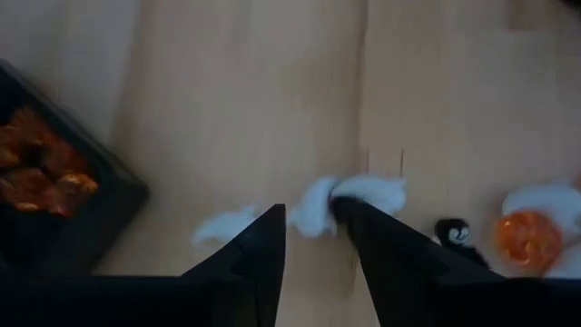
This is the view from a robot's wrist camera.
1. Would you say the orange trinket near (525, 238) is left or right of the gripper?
right
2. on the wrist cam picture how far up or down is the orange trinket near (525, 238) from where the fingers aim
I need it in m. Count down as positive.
0.018
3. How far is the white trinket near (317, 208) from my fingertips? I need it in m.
0.029
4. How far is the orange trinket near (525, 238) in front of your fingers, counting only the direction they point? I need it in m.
0.011
